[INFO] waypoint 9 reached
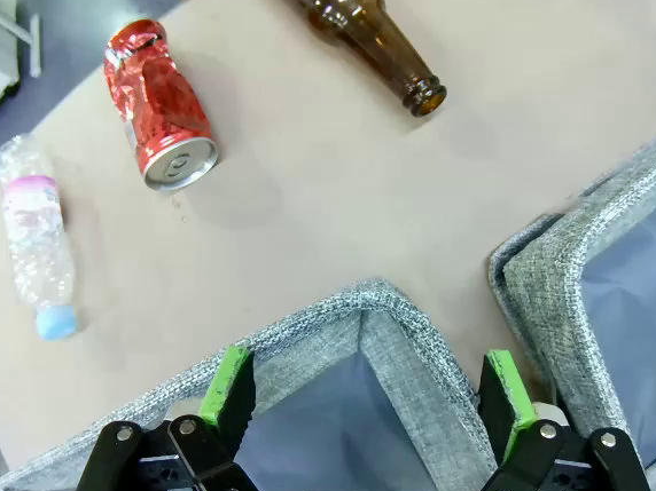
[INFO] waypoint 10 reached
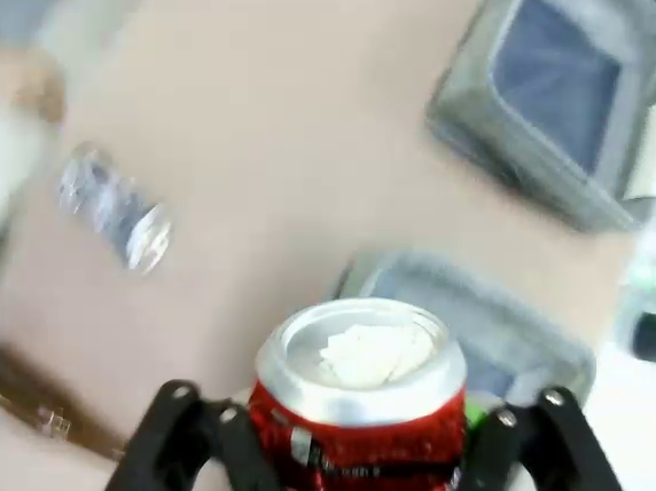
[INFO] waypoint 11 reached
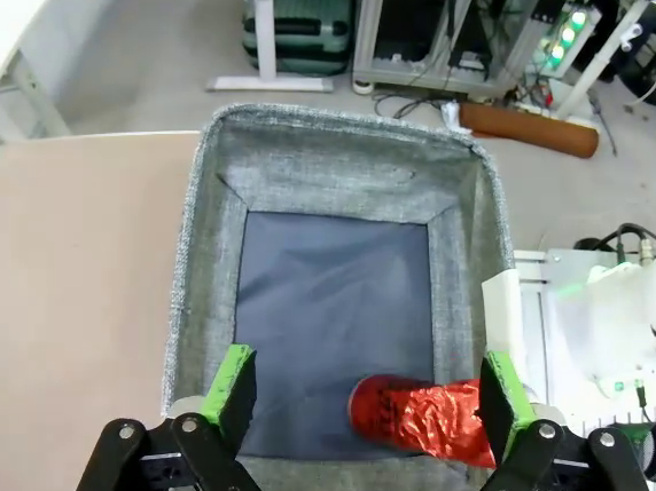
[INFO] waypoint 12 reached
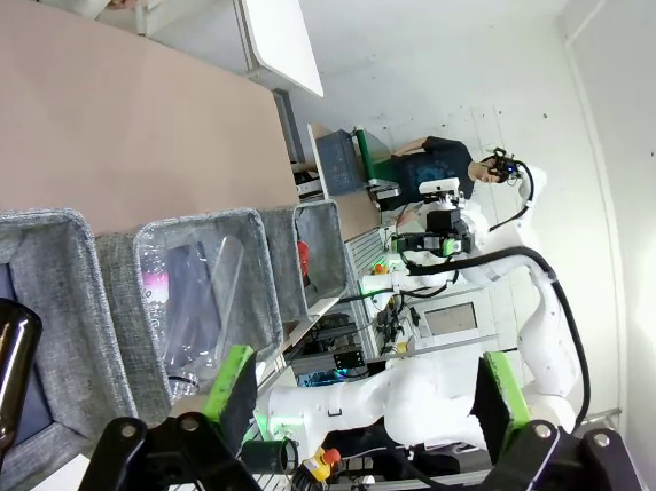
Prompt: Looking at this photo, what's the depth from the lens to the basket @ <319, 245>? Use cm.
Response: 111.9

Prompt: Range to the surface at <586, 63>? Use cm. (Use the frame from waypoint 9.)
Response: 26.8

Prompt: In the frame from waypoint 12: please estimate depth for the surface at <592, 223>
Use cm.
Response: 318.4

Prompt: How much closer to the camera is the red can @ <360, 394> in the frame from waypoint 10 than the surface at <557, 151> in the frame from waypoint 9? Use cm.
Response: 16.7

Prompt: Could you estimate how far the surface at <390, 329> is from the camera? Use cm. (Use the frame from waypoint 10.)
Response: 12.1

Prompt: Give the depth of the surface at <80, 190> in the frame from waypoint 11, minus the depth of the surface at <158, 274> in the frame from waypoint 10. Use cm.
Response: 7.3

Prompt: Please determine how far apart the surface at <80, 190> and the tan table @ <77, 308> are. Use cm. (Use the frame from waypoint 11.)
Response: 12.3

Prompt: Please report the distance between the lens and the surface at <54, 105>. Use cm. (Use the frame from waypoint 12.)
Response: 44.4

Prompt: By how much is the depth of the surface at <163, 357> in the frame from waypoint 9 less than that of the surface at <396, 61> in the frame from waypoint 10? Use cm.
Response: 6.6

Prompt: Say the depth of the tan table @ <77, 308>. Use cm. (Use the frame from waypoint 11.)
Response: 31.9

